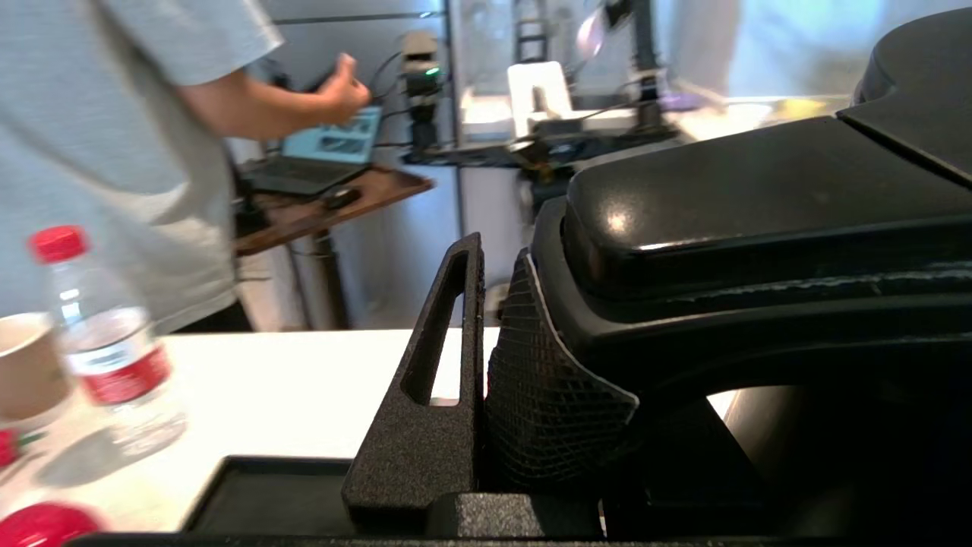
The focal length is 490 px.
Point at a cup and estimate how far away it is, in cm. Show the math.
Pixel: (35, 388)
Edges: (34, 313), (34, 416)
Span in the image = 416 − 313 = 103 px
Actual span ≈ 10.2 cm
Depth = focal length × actual span ÷ span in the image = 490 × 10.2 ÷ 103 = 48.5 cm
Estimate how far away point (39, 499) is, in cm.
41.3
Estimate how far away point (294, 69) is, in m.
1.35
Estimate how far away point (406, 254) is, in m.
1.77
